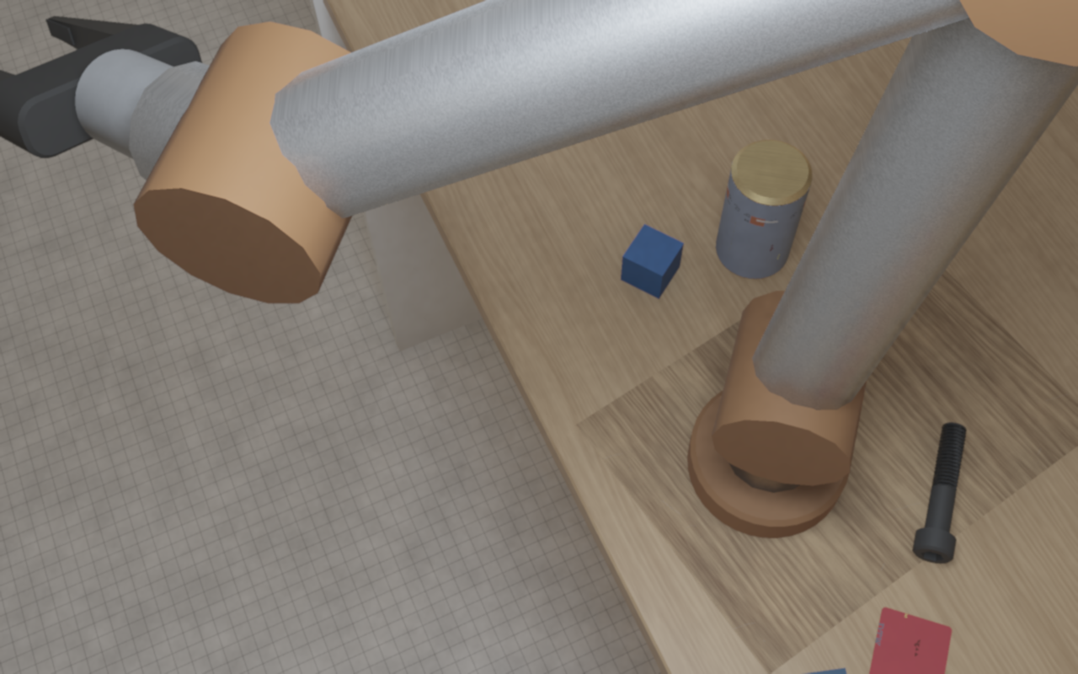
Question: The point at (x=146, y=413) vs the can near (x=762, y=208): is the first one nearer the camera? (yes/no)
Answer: no

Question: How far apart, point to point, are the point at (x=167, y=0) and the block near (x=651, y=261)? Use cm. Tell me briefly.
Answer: I get 164.3 cm.

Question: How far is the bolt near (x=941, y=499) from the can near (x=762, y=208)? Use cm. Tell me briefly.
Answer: 27.0 cm

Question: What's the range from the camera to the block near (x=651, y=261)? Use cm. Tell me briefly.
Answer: That's 104.2 cm.

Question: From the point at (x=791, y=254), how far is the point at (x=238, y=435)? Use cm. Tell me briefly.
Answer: They're about 109.1 cm apart.

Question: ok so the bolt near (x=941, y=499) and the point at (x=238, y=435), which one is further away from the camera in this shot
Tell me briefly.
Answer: The point at (x=238, y=435) is the farther one.

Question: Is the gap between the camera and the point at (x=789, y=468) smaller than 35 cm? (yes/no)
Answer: no

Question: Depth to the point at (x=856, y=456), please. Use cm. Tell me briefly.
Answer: Depth: 99.5 cm.

